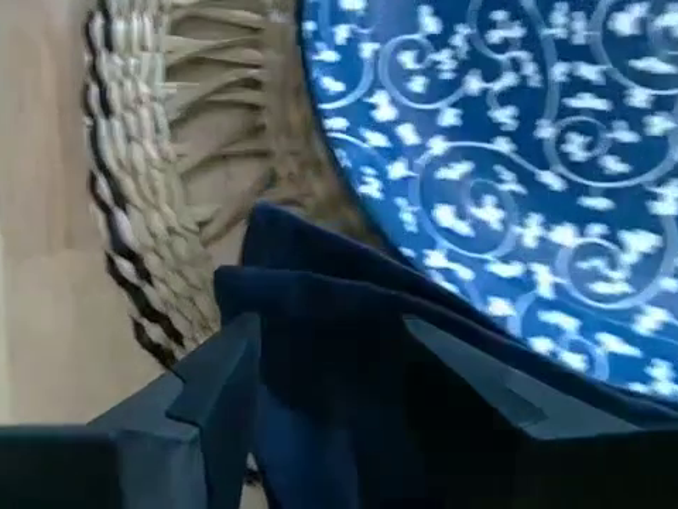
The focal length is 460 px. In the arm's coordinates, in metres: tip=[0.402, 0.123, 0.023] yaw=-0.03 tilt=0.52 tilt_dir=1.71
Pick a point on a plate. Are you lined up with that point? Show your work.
Plate: at (530, 118)
Spot straight below the gripper: (330, 333)
Error right in the image ≈ 0.059 m
Error up in the image ≈ 0.062 m
Image right, in the arm's axes = (cos(yaw), sin(yaw)) = (cos(-0.03), sin(-0.03)) = (1.000, -0.030)
Image up, in the arm's axes = (-sin(yaw), cos(yaw)) = (0.030, 1.000)
Move = error right × image right + error up × image up = 0.059 × (1.000, -0.030) + 0.062 × (0.030, 1.000) = (0.061, 0.060) m
Goal = tip + move = (0.402, 0.123) + (0.061, 0.060) = (0.463, 0.183) m
Length of the move = √(0.061² + 0.060²) = 0.086 m
Lined up (within 0.02 m)? 0.086 ≥ 0.02, so no
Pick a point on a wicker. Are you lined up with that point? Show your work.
Wicker: at (156, 40)
Spot straight below the gripper: (330, 333)
Error right in the image ≈ -0.058 m
Error up in the image ≈ 0.098 m
Image right, in the arm's axes = (cos(yaw), sin(yaw)) = (cos(-0.03), sin(-0.03)) = (1.000, -0.030)
Image up, in the arm's axes = (-sin(yaw), cos(yaw)) = (0.030, 1.000)
Move = error right × image right + error up × image up = -0.058 × (1.000, -0.030) + 0.098 × (0.030, 1.000) = (-0.055, 0.100) m
Goal = tip + move = (0.402, 0.123) + (-0.055, 0.100) = (0.347, 0.223) m
Length of the move = √((-0.055)² + 0.100²) = 0.114 m
Lined up (within 0.02 m)? 0.114 ≥ 0.02, so no
